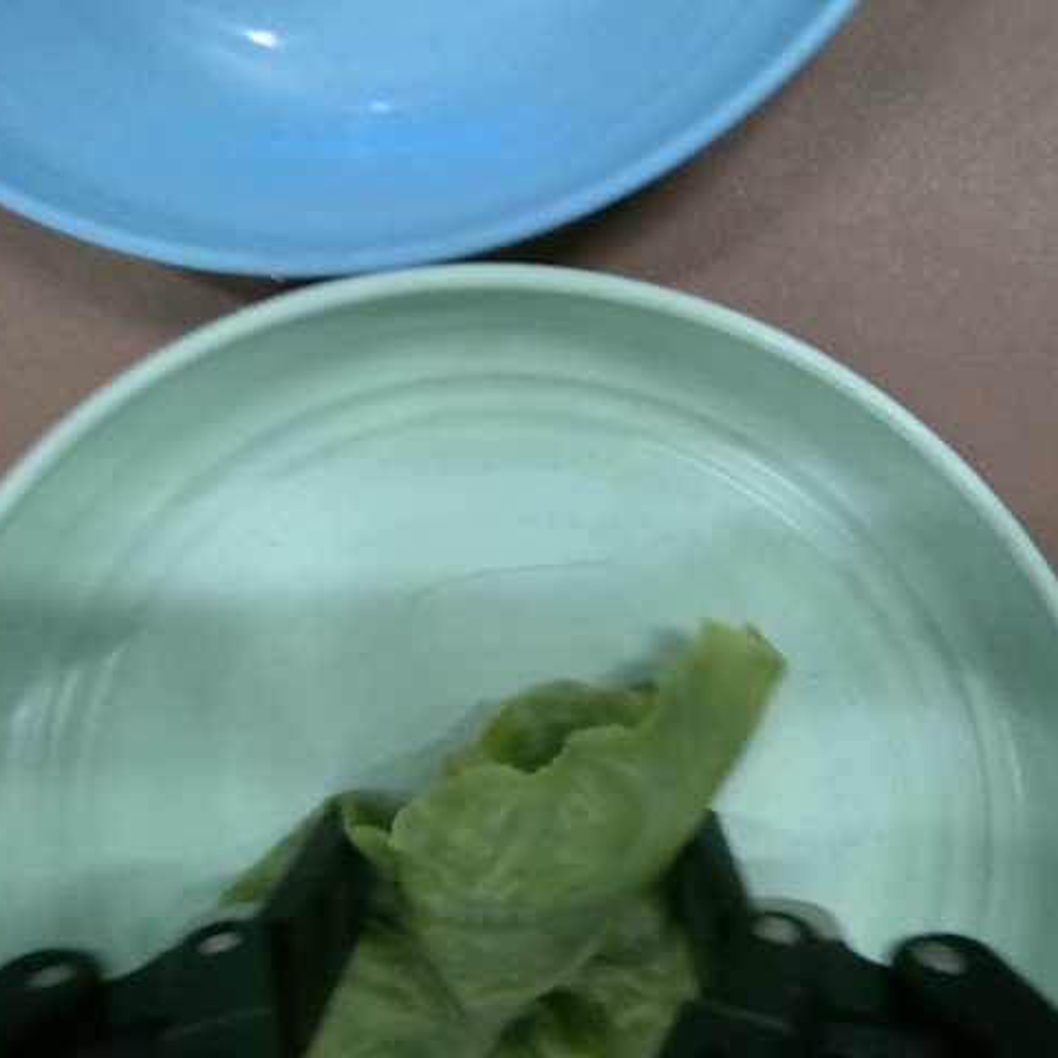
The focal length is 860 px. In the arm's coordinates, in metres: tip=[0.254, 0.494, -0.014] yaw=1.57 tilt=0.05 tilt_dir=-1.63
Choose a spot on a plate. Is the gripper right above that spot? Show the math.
Plate: pixel (402, 497)
Going straight down, the gripper lands at: (520, 842)
Gap right in the picture ≈ -0.018 m
Gap up in the picture ≈ 0.067 m
Picture right, in the arm's axes = (cos(yaw), sin(yaw)) = (cos(1.57), sin(1.57)) = (0.001, 1.000)
Picture up, in the arm's axes = (-sin(yaw), cos(yaw)) = (-1.000, 0.001)
Move = gap right × picture right + gap up × picture up = -0.018 × (0.001, 1.000) + 0.067 × (-1.000, 0.001) = (-0.067, -0.018) m
Target = tip + move = (0.254, 0.494) + (-0.067, -0.018) = (0.187, 0.476) m
Length of the move = √((-0.067)² + (-0.018)²) = 0.069 m
Lined up (within 0.02 m)? 0.069 ≥ 0.02, so no
